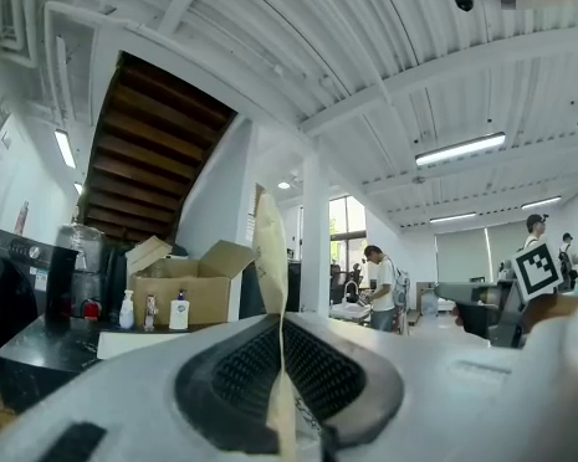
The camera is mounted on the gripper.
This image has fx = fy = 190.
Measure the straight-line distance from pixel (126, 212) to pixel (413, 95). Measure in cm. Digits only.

377

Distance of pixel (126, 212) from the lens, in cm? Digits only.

205

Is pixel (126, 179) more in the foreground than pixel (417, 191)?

Yes.

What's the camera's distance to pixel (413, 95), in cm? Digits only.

149

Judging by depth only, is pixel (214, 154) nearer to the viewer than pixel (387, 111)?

No.

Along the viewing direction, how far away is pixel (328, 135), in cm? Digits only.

226

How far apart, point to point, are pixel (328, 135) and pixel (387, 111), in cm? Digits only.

78

